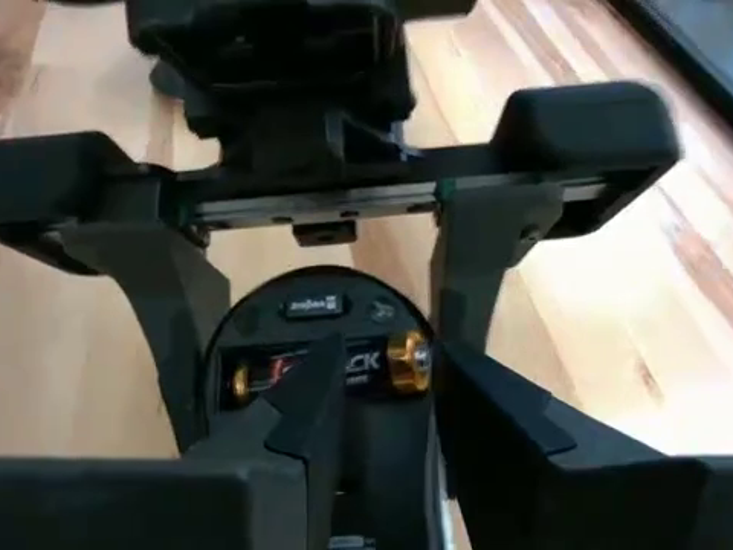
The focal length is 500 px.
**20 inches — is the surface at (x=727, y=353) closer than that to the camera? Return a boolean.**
True

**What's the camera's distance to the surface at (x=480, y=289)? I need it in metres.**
0.128 metres.

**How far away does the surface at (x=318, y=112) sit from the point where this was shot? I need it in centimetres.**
12.8 centimetres.

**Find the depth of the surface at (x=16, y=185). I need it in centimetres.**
12.1 centimetres.

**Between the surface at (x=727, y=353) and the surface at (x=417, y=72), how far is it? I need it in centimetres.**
27.6 centimetres.

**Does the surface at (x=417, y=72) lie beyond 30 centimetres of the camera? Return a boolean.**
True

